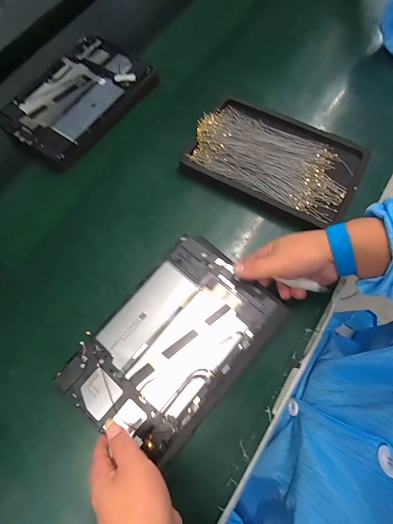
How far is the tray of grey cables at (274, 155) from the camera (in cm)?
43.3
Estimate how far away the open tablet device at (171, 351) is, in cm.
34.7
